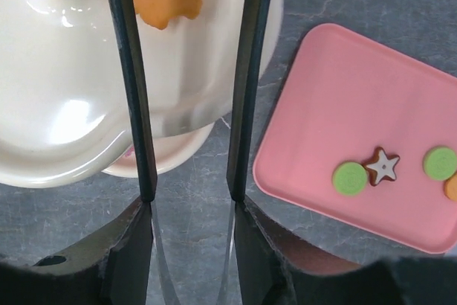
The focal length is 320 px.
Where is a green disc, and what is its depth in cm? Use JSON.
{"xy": [351, 173], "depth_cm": 41.2}
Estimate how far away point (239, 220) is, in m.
0.119
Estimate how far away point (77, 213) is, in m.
0.407
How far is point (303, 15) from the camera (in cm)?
38.8
